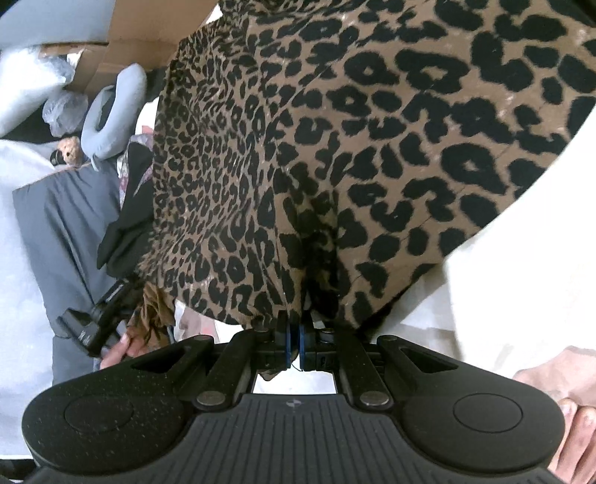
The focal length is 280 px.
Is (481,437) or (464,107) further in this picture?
(464,107)

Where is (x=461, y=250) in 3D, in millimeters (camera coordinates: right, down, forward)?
(68, -1, 99)

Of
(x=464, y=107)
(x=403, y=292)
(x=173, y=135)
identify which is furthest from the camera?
(x=173, y=135)

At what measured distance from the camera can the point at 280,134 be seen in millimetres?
169

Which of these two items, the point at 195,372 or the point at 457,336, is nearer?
the point at 195,372

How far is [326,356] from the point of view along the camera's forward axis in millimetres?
91

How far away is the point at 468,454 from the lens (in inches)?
1.36

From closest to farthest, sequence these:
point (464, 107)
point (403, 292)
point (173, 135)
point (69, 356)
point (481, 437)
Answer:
point (481, 437) < point (464, 107) < point (403, 292) < point (173, 135) < point (69, 356)

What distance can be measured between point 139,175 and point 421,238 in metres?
0.543

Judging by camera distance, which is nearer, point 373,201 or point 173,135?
point 373,201

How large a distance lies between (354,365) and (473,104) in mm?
114

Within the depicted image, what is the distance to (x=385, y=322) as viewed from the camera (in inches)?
5.12

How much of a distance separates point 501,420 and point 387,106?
136 mm

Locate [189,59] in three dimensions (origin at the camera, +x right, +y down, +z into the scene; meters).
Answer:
(-0.158, -0.288, 0.313)

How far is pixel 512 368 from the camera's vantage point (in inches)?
3.16

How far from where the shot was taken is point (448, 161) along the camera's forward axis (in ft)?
0.334

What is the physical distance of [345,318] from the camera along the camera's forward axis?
0.125 m

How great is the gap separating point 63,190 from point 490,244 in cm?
91.0

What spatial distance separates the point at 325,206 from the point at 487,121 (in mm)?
97

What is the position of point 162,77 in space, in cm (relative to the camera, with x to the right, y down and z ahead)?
(-31.9, -42.1, 50.7)

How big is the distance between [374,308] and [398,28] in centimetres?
13.9

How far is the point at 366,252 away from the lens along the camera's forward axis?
13.1 centimetres

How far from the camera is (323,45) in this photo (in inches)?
5.44
